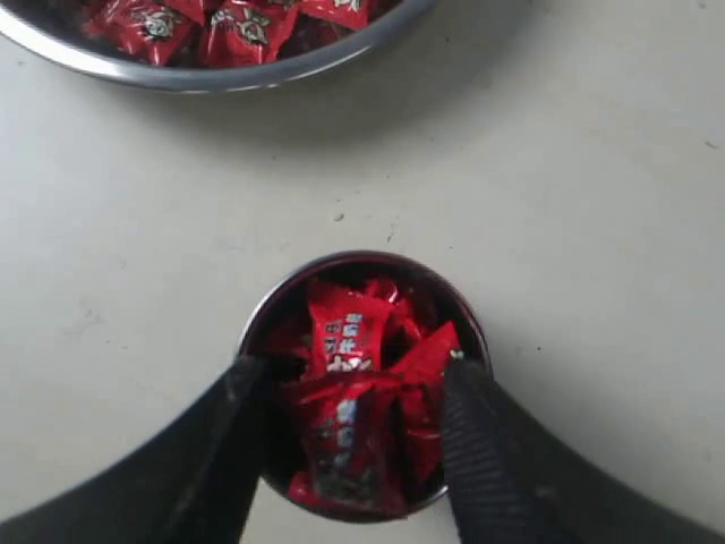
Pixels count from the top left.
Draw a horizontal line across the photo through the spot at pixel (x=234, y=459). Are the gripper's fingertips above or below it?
Above
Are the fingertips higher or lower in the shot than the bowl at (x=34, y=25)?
Lower
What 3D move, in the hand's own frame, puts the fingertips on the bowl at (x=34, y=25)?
Left by 11 centimeters; up by 8 centimeters; forward by 10 centimeters
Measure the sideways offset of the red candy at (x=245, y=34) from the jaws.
Left by 4 centimeters
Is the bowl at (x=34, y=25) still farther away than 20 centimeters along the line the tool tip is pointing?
No
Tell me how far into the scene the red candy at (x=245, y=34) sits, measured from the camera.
21 centimeters
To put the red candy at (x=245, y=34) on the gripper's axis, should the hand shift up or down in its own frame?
Up
